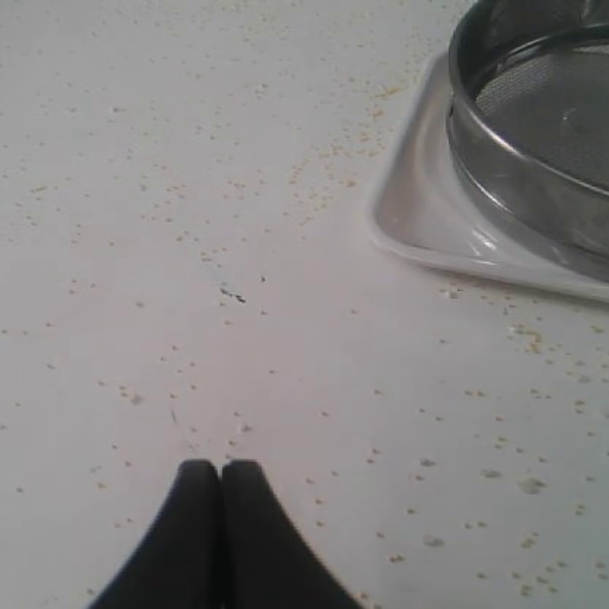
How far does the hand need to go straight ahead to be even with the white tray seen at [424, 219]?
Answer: roughly 23.8 centimetres
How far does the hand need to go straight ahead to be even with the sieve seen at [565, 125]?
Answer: roughly 27.3 centimetres
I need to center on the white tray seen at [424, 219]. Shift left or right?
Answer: right
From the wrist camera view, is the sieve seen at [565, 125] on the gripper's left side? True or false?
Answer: false
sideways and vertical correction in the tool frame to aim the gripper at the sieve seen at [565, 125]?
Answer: 17.6 centimetres to the right, then 3.5 centimetres up
